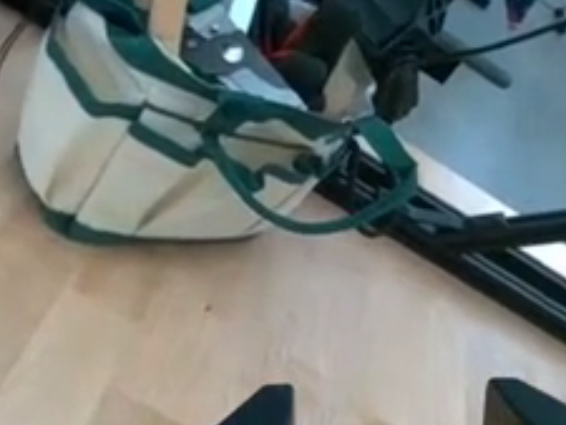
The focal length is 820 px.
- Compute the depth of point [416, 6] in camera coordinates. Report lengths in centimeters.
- The depth is 58.2 cm.
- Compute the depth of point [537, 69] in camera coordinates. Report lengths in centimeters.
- The depth is 425.2 cm.
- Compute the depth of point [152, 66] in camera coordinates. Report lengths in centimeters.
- The depth is 40.7 cm.
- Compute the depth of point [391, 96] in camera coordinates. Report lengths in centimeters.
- The depth is 60.4 cm.
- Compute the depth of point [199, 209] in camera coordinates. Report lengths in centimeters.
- The depth is 49.0 cm.
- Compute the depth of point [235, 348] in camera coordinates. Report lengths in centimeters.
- The depth is 49.3 cm.
